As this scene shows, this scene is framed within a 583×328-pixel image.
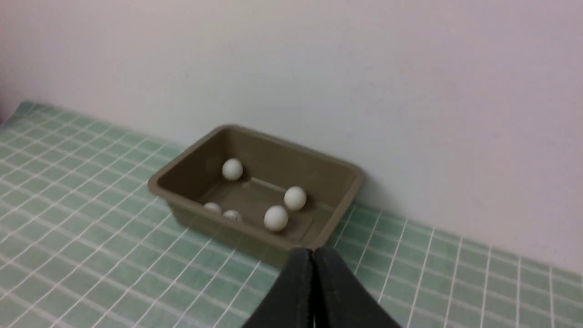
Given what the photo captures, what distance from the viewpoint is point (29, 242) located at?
65.2cm

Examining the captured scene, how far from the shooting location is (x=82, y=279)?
1.971 ft

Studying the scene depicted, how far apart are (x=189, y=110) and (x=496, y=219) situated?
1.745 feet

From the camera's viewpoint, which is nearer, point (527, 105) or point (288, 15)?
point (527, 105)

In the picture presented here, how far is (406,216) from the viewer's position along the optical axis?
67.1 centimetres

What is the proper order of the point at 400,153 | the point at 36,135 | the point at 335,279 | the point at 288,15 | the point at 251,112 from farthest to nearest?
the point at 36,135, the point at 251,112, the point at 400,153, the point at 288,15, the point at 335,279

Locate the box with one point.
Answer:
[328, 228]

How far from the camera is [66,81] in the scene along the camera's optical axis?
0.834m

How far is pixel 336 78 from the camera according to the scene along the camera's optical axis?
581mm

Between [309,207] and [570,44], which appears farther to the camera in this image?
[309,207]

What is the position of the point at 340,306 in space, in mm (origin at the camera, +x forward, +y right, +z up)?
(83, 8, -27)

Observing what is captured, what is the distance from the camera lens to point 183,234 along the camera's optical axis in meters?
0.702

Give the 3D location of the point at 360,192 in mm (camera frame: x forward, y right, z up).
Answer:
(683, 99, -36)

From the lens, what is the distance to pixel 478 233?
2.088 ft

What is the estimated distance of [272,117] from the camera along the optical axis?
66.4 centimetres

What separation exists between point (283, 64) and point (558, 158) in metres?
0.388

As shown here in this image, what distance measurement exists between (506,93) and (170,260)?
53.4 centimetres

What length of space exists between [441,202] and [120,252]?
1.654 ft
